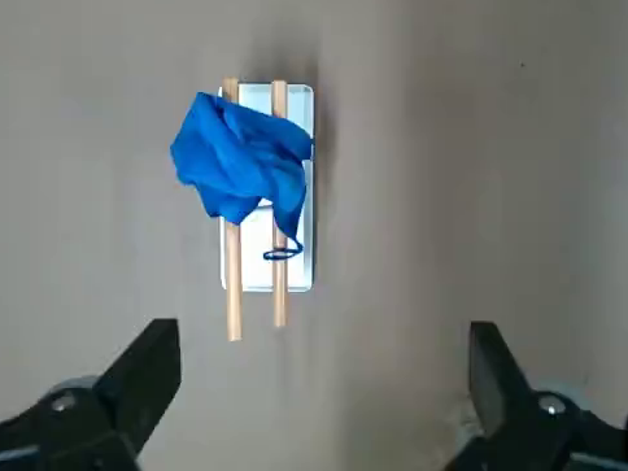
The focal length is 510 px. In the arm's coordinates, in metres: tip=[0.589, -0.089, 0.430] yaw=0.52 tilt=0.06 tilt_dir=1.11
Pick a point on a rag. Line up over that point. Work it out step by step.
Rag: at (241, 160)
Where the gripper would land: (334, 176)
Error right in the image: about -0.073 m
Error up in the image: about 0.033 m
Image right, in the arm's axes = (cos(yaw), sin(yaw)) = (cos(0.52), sin(0.52)) = (0.868, 0.497)
Image up, in the arm's axes = (-sin(yaw), cos(yaw)) = (-0.497, 0.868)
Move = error right * image right + error up * image up = -0.073 * (0.868, 0.497) + 0.033 * (-0.497, 0.868) = (-0.080, -0.008) m
Target = tip + move = (0.589, -0.089) + (-0.080, -0.008) = (0.509, -0.097) m
Distance to move = sqrt((-0.080)^2 + (-0.008)^2) = 0.080 m
Lined up before the move (within 0.02 m)? 0.080 >= 0.02, so no
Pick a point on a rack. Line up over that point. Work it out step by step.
Rack: at (234, 283)
Where the gripper would land: (334, 176)
Error right in the image: about -0.096 m
Error up in the image: about -0.089 m
Image right, in the arm's axes = (cos(yaw), sin(yaw)) = (cos(0.52), sin(0.52)) = (0.868, 0.497)
Image up, in the arm's axes = (-sin(yaw), cos(yaw)) = (-0.497, 0.868)
Move = error right * image right + error up * image up = -0.096 * (0.868, 0.497) + (-0.089) * (-0.497, 0.868) = (-0.039, -0.125) m
Target = tip + move = (0.589, -0.089) + (-0.039, -0.125) = (0.550, -0.214) m
Distance to move = sqrt((-0.039)^2 + (-0.125)^2) = 0.131 m
Lined up before the move (within 0.02 m)? 0.131 >= 0.02, so no
